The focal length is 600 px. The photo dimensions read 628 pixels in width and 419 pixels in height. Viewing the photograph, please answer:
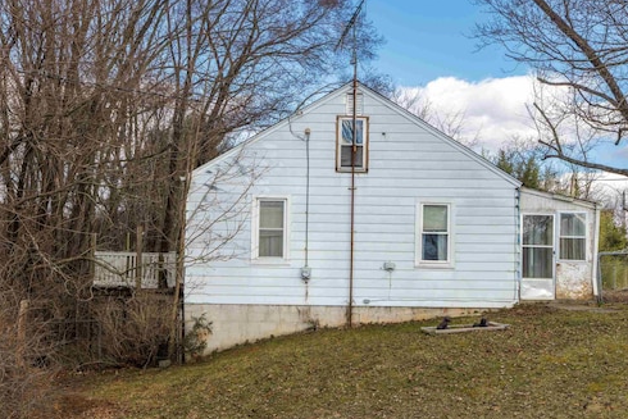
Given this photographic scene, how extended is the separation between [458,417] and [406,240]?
633 centimetres

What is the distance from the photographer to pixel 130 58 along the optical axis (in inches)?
480

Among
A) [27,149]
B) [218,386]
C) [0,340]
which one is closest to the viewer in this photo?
[0,340]

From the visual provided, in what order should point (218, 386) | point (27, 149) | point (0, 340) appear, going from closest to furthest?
point (0, 340)
point (218, 386)
point (27, 149)

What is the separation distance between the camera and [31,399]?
284 inches

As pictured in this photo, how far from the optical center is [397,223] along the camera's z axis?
41.9 feet

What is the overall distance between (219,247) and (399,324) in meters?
4.15

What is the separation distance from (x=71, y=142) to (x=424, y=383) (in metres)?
7.09

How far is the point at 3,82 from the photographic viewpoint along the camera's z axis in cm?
899

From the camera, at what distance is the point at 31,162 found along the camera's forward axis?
479 inches

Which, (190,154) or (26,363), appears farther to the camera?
(190,154)

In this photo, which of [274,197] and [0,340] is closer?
[0,340]

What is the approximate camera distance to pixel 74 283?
456 inches

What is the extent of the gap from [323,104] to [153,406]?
724cm

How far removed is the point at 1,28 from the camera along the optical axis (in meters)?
10.4

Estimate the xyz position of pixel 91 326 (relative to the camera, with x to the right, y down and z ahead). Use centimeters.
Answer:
(-515, 271, 1399)

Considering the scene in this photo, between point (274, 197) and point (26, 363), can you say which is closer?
point (26, 363)

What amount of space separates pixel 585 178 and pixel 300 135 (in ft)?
82.1

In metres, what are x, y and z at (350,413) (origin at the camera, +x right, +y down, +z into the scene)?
(0.45, 2.50, 7.19)

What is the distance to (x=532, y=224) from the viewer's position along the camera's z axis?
13045 mm

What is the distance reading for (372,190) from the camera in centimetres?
1281

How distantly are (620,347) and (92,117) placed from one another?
384 inches

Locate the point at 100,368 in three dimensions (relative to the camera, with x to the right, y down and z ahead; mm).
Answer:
(-4687, 3502, 13215)
